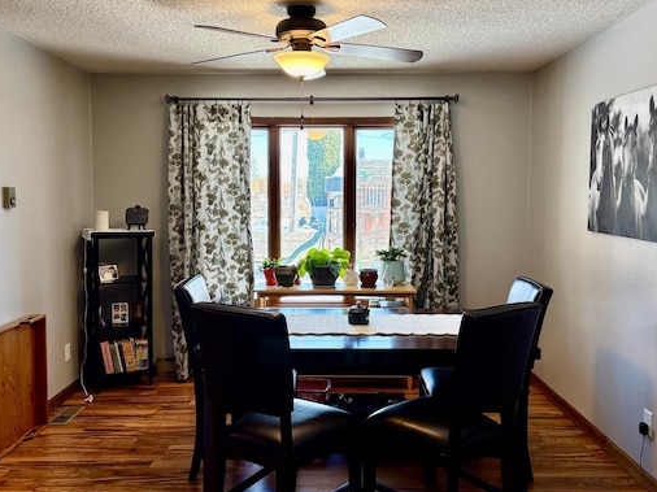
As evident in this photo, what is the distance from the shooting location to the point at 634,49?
2.97 meters

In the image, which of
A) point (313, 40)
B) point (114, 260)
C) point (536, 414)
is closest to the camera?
point (313, 40)

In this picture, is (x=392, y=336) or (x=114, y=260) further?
(x=114, y=260)

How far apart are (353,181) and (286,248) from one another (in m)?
0.77

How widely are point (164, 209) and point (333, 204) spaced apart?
133 centimetres

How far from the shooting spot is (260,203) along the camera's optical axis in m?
4.74

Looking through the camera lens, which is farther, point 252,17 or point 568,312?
point 568,312

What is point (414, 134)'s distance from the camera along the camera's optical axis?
4.53 meters

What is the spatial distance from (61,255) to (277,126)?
73.0 inches

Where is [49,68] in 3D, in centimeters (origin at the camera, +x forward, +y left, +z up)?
(390, 184, 118)

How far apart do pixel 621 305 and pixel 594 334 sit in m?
0.40

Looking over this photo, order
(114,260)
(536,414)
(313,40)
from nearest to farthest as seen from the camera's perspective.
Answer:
(313,40)
(536,414)
(114,260)

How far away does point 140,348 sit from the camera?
435 centimetres

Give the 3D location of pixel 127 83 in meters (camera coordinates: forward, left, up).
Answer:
(4.57, 1.56, 1.26)

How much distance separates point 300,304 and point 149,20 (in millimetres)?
2233

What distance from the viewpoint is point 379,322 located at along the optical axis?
3.20 meters

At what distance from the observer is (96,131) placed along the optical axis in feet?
15.1

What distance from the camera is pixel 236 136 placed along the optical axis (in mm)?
4530

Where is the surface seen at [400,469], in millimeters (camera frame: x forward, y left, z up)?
(3041, -368, -1140)

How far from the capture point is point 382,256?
448 centimetres

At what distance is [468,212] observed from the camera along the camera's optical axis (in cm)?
464

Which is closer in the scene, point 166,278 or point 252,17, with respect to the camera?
point 252,17

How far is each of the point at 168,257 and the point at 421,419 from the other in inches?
112
